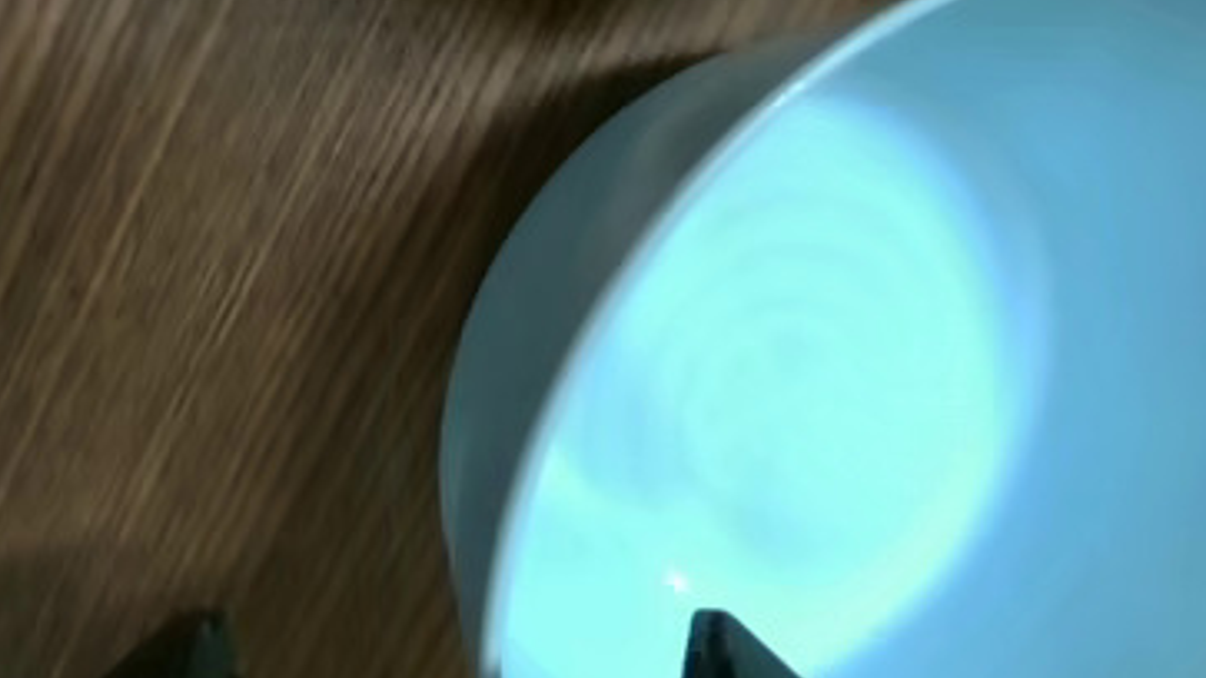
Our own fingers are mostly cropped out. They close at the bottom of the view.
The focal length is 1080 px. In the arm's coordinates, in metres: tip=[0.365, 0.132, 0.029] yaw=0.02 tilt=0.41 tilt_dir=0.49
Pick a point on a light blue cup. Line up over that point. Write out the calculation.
Light blue cup: pixel (951, 363)
Going straight down, the gripper lands at: (331, 468)
Gap right in the picture: about 0.096 m
Gap up in the picture: about 0.003 m
Picture right, in the arm's axes = (cos(yaw), sin(yaw)) = (cos(0.02), sin(0.02)) = (1.000, 0.020)
Picture up, in the arm's axes = (-sin(yaw), cos(yaw)) = (-0.020, 1.000)
Move = gap right * picture right + gap up * picture up = 0.096 * (1.000, 0.020) + 0.003 * (-0.020, 1.000) = (0.096, 0.005) m
Target = tip + move = (0.365, 0.132) + (0.096, 0.005) = (0.461, 0.137) m
Distance to move = sqrt(0.096^2 + 0.005^2) = 0.096 m
Lined up before the move (within 0.02 m)? 0.096 >= 0.02, so no
